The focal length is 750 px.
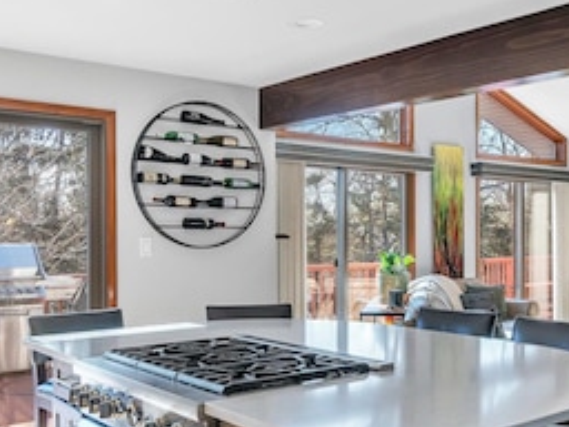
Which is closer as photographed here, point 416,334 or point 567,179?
point 416,334

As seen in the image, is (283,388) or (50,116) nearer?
(283,388)

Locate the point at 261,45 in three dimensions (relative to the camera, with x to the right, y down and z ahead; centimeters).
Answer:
(-11, -90, 404)

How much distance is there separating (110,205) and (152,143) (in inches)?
18.4

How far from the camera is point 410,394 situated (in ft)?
6.33

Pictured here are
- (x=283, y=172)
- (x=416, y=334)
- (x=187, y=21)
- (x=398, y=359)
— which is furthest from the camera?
(x=283, y=172)

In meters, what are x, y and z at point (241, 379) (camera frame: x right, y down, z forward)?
(-0.11, 0.45, 2.08)

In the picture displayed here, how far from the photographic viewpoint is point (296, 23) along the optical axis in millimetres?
3603

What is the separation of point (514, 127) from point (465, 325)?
5850 mm

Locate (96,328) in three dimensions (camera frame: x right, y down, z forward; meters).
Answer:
(-0.86, 0.53, 3.59)

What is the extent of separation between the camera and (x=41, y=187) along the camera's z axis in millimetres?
4517

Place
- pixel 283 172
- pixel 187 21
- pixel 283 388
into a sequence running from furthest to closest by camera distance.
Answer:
pixel 283 172 > pixel 187 21 > pixel 283 388

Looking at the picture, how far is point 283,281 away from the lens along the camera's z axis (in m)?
6.30

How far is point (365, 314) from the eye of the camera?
6.02 metres

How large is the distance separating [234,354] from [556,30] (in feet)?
6.62

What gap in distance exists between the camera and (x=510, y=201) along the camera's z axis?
8561 mm

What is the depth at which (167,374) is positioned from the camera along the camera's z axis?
7.34ft

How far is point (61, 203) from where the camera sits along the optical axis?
4.57 meters

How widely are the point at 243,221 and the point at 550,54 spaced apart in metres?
2.47

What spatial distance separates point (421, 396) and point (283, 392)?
1.20 ft

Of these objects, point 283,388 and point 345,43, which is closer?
point 283,388

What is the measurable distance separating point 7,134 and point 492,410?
11.5 feet

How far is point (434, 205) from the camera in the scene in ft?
25.0
